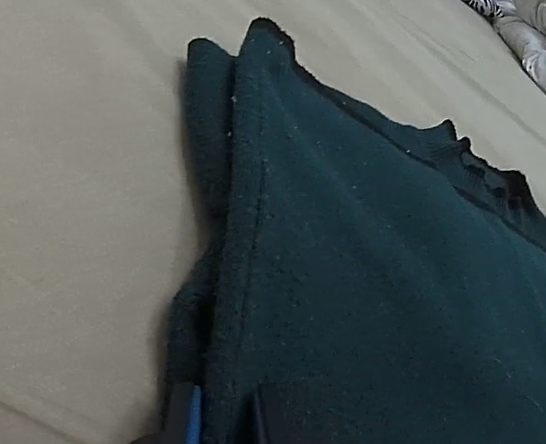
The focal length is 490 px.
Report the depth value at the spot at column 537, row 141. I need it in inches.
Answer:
26.7 inches.
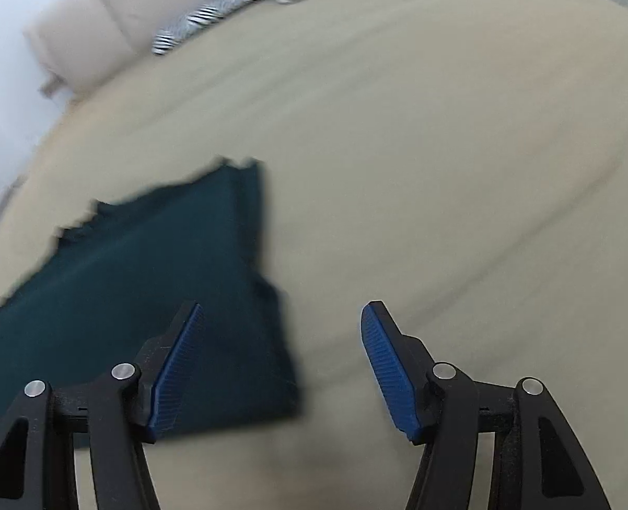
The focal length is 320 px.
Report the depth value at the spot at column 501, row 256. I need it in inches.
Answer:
7.5 inches.
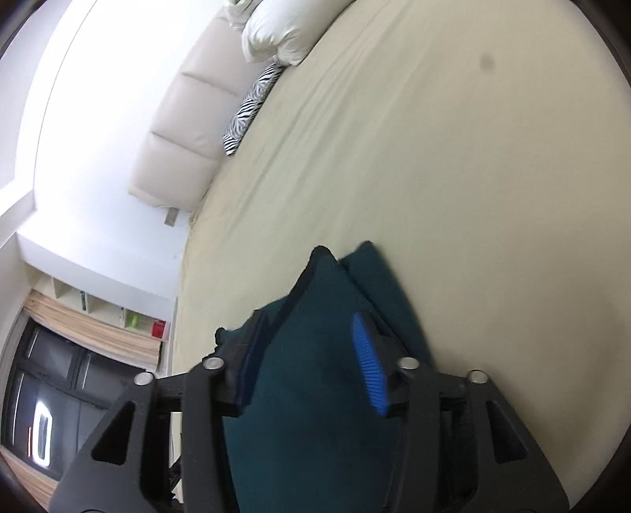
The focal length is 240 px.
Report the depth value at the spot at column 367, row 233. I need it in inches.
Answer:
6.2 inches.
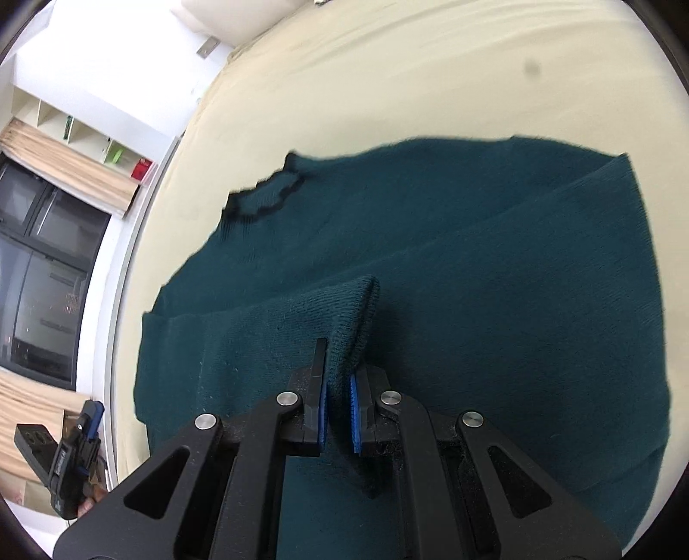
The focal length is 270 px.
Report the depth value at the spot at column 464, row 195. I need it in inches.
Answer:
5.3 inches.
